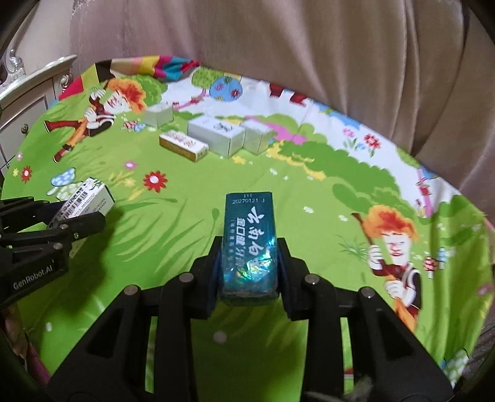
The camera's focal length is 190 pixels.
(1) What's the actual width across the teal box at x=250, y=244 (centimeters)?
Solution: I'd say 2.8 centimeters.
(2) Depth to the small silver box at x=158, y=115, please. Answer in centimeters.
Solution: 30.2 centimeters from the camera.
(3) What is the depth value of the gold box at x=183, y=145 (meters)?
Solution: It's roughly 0.255 meters from the lens.
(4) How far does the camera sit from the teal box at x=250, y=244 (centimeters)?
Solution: I'd say 9.4 centimeters.
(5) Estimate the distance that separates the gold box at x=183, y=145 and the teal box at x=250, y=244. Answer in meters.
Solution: Around 0.209 meters.
